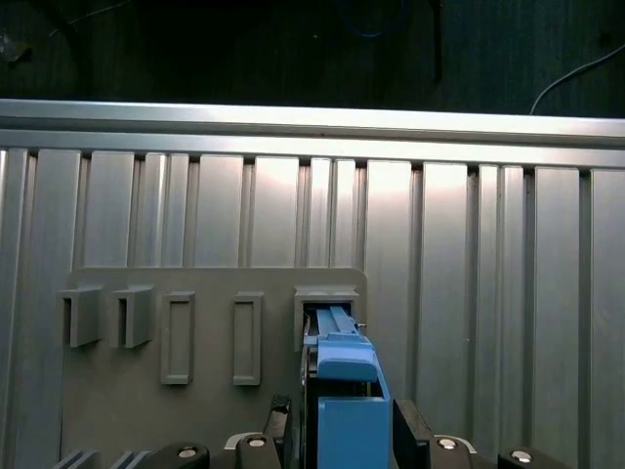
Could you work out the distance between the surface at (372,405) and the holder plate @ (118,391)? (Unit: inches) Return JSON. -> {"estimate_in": 8.7}
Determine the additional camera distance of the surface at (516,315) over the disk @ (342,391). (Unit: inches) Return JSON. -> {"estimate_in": 6.5}
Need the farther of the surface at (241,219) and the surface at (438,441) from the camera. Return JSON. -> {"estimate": "surface at (241,219)"}
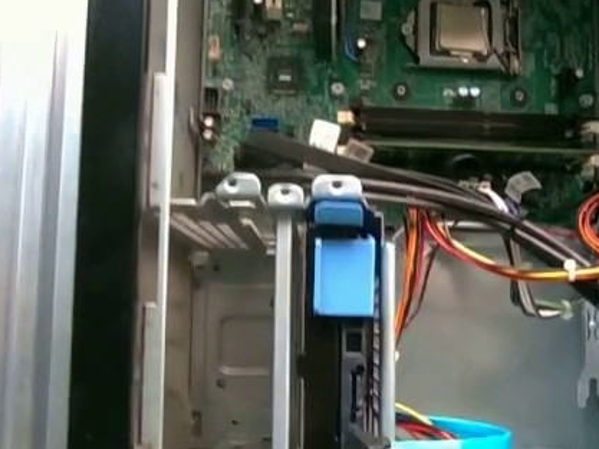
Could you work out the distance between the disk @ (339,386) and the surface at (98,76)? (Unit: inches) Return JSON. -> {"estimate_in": 5.2}
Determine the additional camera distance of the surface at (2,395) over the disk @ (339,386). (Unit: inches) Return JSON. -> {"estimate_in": 6.2}
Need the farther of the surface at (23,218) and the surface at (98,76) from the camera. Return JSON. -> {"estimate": "surface at (23,218)"}
